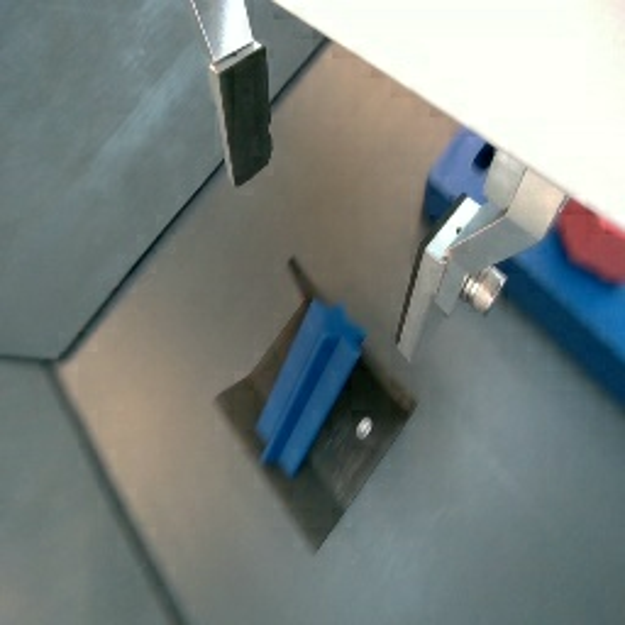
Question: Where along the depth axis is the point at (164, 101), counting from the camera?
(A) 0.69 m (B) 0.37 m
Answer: (B)

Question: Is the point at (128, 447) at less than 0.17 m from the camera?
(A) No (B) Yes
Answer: (A)

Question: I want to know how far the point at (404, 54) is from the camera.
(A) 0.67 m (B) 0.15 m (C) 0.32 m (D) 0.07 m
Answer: (D)

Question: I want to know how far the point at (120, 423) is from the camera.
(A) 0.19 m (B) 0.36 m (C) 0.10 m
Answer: (B)

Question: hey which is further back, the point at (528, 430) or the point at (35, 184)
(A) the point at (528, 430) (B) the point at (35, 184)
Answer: (B)

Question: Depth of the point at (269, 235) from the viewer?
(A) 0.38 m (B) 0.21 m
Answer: (A)

